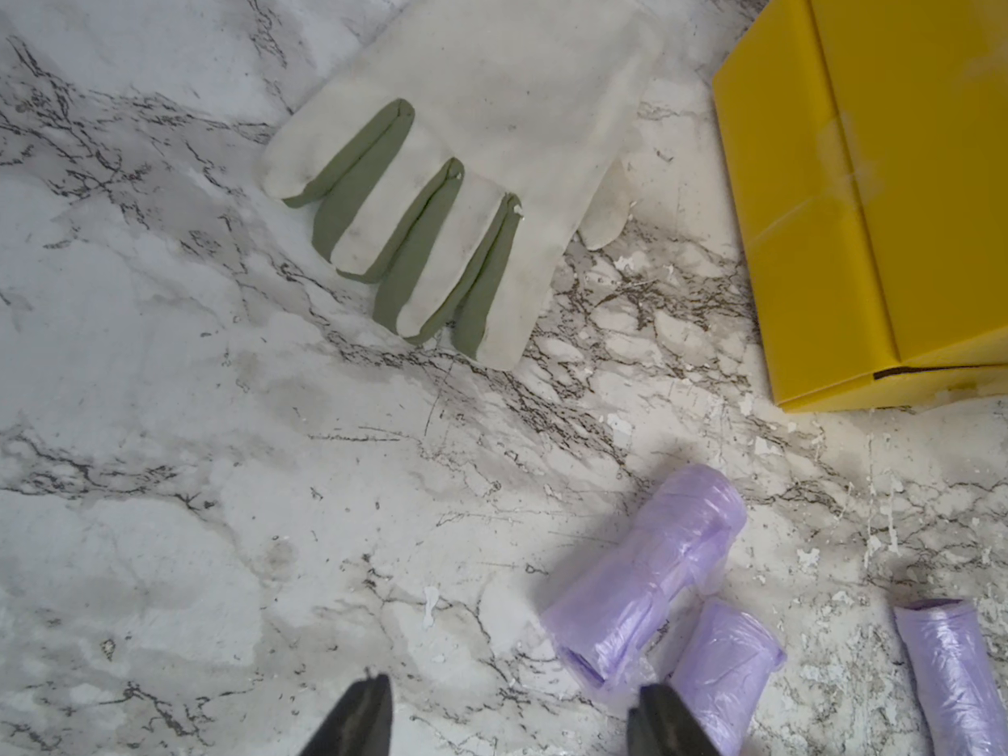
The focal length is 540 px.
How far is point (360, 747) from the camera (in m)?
0.083
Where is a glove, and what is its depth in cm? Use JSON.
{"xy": [451, 149], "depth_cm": 27.4}
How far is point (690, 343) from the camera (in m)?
0.299
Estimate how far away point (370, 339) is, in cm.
24.9
